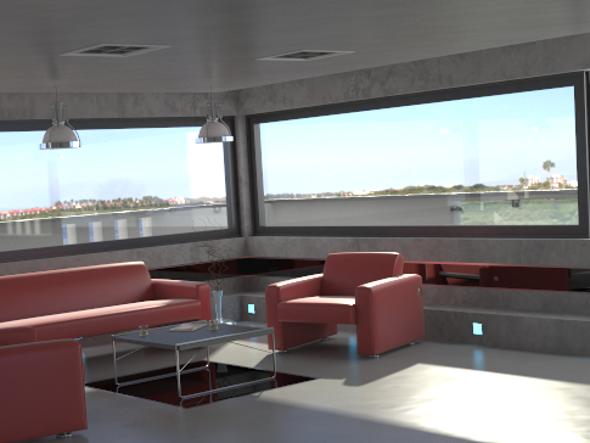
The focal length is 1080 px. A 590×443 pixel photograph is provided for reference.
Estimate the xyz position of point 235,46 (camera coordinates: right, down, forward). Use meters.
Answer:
(-0.43, -1.24, 7.75)

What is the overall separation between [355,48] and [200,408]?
2991mm

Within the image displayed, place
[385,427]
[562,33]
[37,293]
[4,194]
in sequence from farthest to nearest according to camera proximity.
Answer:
[4,194], [37,293], [562,33], [385,427]

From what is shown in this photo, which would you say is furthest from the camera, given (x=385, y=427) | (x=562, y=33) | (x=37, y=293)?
(x=37, y=293)

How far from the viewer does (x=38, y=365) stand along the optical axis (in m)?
7.14

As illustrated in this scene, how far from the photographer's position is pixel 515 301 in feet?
34.2

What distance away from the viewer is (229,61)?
342 inches

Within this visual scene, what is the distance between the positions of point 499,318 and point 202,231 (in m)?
4.24

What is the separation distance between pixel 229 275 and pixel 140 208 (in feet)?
4.77

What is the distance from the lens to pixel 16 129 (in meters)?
11.3

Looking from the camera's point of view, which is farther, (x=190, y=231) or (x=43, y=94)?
(x=190, y=231)

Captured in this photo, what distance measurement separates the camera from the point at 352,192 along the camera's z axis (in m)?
12.2

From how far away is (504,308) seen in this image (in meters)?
10.5

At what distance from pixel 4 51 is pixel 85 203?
4.97 metres

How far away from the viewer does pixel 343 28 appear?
7.18 meters

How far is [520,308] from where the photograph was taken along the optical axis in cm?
1039

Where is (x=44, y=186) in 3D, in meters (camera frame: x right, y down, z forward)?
(-2.73, -0.38, 11.61)

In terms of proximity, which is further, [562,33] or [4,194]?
[4,194]

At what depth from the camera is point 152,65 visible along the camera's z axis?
8564 mm

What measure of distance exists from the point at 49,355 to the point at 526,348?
183 inches

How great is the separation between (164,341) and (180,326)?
72cm

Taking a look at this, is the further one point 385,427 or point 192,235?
point 192,235

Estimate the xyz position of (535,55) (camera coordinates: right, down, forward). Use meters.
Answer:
(2.18, -1.50, 10.08)
